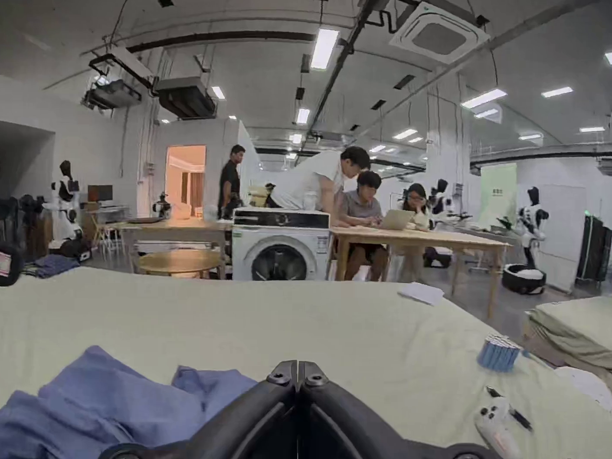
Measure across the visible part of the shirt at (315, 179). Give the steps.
Physical span ≈ 60.6 cm
Opposite edges: (275, 202), (340, 165)
Span in the image = sqrt((340 - 275)^2 + (202 - 165)^2) = 75 px
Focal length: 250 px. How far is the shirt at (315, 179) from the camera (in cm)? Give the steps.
Distance = focal length * physical span / span in the image = 250 * 60.6 / 75 = 202.0 cm
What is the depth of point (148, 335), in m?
0.512
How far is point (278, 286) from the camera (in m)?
0.962
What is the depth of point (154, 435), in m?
0.248
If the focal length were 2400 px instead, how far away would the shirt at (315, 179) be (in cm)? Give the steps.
Distance = focal length * physical span / span in the image = 2400 * 60.6 / 75 = 1939.2 cm
